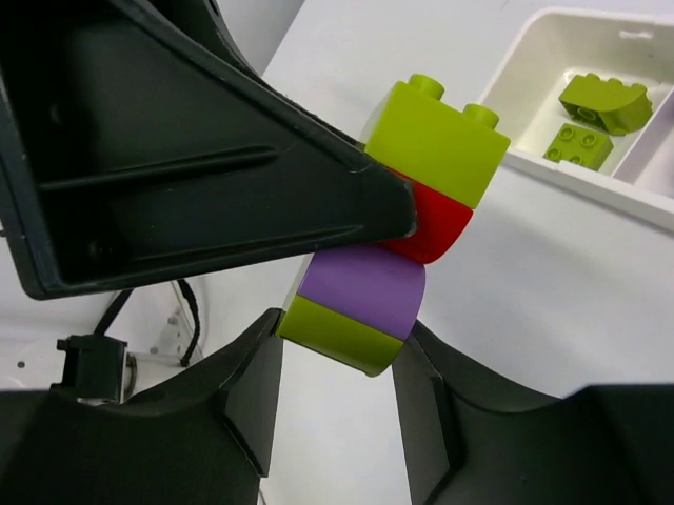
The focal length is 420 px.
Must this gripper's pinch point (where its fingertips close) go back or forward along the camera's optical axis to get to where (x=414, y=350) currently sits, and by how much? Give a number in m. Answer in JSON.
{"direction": "back", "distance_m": 0.046}

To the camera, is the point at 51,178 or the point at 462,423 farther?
the point at 51,178

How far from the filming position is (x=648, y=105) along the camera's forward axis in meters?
0.256

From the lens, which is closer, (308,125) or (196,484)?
(196,484)

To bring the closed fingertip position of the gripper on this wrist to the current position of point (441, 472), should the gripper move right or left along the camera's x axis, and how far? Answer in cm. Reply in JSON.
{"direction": "right", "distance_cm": 2.1}

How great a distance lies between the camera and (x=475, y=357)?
0.309 meters

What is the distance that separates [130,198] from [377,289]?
0.063 m

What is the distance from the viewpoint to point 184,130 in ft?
0.310

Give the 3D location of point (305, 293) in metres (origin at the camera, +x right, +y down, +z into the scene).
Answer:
(-0.010, 0.009, 0.103)

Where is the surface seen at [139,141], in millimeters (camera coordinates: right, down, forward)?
(-47, -27, 95)

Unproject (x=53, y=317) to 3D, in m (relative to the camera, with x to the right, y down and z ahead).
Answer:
(-0.551, 0.113, 0.775)

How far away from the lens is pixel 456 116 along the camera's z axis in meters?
0.098

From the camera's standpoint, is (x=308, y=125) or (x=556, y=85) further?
(x=556, y=85)

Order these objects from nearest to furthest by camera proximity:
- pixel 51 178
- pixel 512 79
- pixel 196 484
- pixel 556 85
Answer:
1. pixel 196 484
2. pixel 51 178
3. pixel 512 79
4. pixel 556 85

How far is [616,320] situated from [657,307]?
0.074 feet

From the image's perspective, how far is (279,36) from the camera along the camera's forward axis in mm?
697

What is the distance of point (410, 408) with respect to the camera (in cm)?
10.8

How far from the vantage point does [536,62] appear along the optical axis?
0.297 metres

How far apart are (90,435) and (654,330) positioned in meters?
0.291

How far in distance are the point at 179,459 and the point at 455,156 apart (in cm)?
8.4

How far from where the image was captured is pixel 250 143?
94 millimetres

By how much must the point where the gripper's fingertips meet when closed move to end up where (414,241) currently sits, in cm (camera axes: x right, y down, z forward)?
(2.1, -2.6, -4.1)

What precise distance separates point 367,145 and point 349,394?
31.6cm

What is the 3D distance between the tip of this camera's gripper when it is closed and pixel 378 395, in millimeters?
230

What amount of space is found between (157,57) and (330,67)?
0.474m

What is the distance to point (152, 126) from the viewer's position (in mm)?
94

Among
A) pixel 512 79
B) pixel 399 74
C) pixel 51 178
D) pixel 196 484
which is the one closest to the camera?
pixel 196 484
